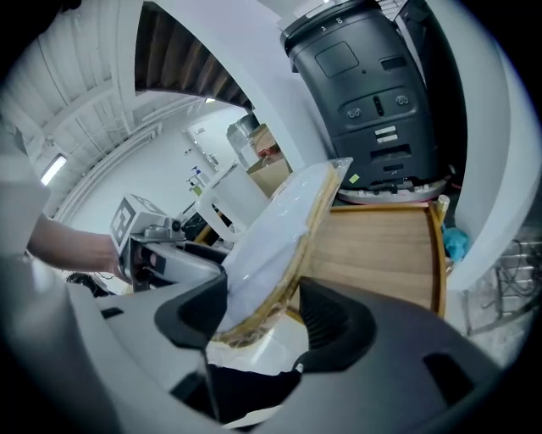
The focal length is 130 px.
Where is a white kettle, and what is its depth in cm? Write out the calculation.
Location: (230, 190)
Opposite edges: (209, 224), (253, 180)
Size in the image = √((253 - 209)² + (224 - 180)²) = 62 px
Actual size ≈ 16.5 cm
Depth = focal length · actual size / size in the image = 130 · 16.5 / 62 = 34.6 cm
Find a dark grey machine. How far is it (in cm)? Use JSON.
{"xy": [366, 125], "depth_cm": 41.6}
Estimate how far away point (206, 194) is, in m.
0.295
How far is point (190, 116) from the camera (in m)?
2.477
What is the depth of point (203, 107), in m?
2.591
